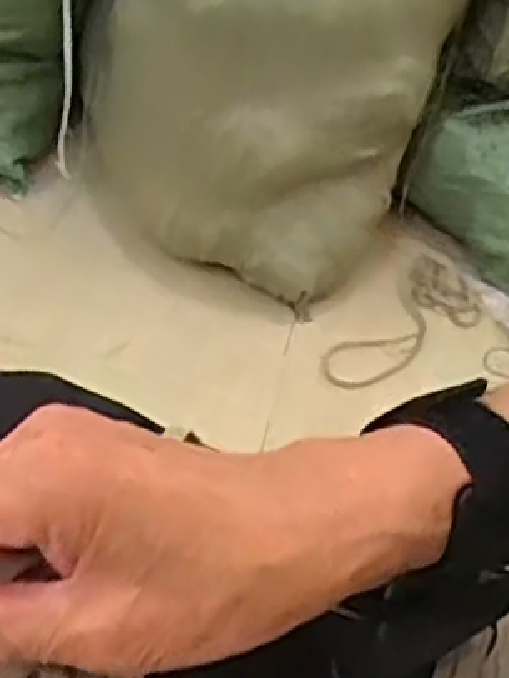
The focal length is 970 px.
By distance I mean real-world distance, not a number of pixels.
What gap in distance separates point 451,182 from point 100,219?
0.46m

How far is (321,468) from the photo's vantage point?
27.1 centimetres

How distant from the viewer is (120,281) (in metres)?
1.17

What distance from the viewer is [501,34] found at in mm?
1165

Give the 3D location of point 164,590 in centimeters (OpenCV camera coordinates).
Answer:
(-2.2, 6.2, 23.9)

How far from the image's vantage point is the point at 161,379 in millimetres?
1088

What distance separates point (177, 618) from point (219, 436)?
84.3 centimetres

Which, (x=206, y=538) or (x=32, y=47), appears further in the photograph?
(x=32, y=47)

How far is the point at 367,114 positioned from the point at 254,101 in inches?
5.01

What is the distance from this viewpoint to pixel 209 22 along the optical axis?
1034 mm

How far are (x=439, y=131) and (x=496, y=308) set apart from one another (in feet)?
0.75

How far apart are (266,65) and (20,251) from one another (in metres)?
0.41

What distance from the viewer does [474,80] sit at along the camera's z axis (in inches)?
48.28

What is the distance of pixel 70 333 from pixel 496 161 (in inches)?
21.70

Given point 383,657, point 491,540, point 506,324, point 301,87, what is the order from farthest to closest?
point 506,324 → point 301,87 → point 383,657 → point 491,540

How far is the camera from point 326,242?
114.8cm

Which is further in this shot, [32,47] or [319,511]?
[32,47]

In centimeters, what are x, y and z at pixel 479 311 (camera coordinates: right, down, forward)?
(27.7, -3.3, 119.9)

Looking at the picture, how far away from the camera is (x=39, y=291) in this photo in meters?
1.19

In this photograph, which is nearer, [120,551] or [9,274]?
[120,551]

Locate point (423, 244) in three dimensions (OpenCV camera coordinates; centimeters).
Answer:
(21.8, -12.2, 126.7)

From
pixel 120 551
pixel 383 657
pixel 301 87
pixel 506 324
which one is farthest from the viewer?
pixel 506 324

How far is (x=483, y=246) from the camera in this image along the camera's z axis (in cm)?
126.0
